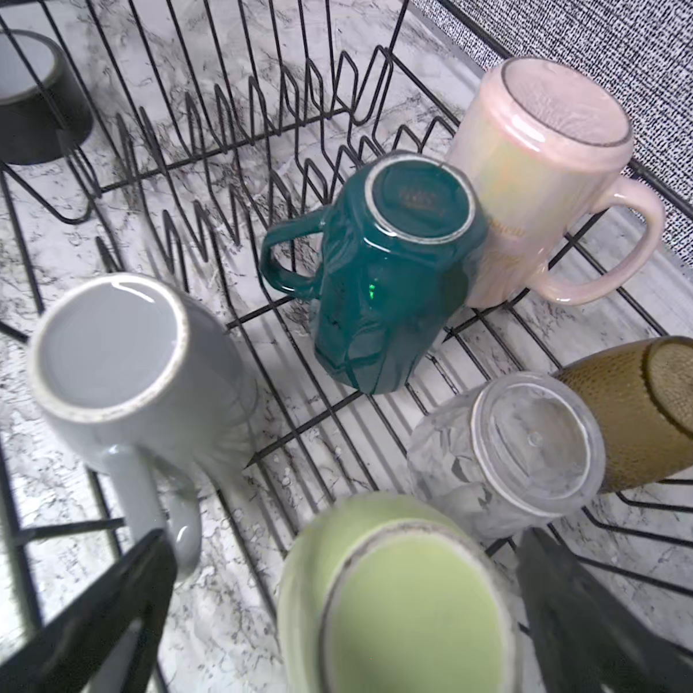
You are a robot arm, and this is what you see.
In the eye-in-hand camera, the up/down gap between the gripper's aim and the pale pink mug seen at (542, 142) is 8.2 cm up.
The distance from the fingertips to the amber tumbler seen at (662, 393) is 16.4 cm.
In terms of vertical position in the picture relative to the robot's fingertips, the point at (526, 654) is further down.
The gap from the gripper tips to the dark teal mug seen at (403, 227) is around 10.9 cm.
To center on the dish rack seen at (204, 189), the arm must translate left.
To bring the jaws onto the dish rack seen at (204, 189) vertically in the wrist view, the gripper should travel 4.4 cm up.
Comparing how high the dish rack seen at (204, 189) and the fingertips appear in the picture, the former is higher.
